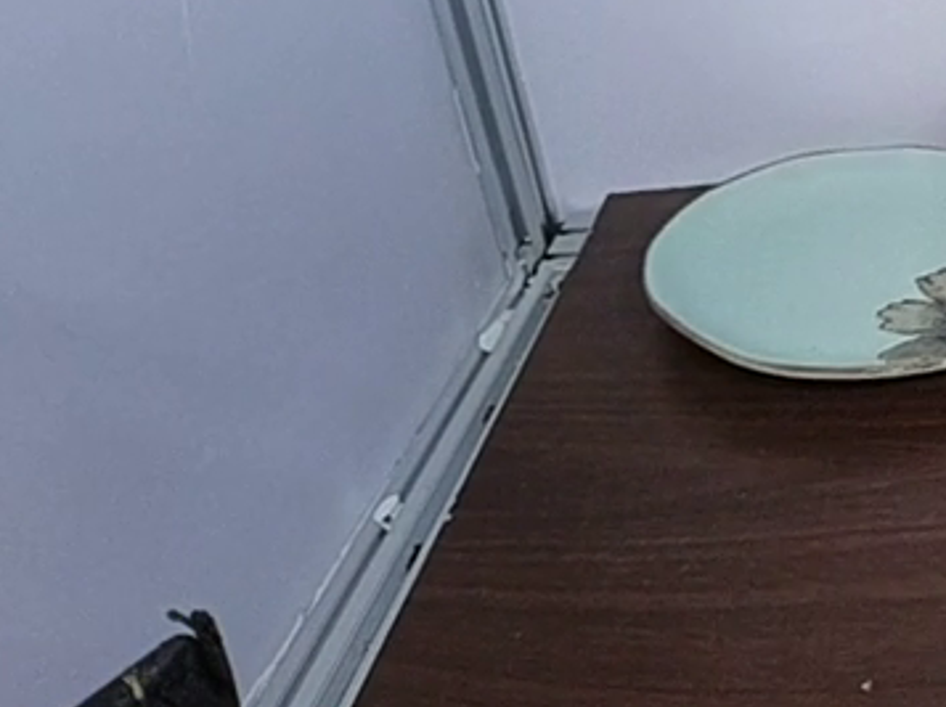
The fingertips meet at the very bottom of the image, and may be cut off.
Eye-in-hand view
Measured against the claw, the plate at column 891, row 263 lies right.
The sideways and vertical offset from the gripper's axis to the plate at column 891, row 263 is 13 centimeters to the right and 8 centimeters down.
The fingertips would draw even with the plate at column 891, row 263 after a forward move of 28 centimeters.
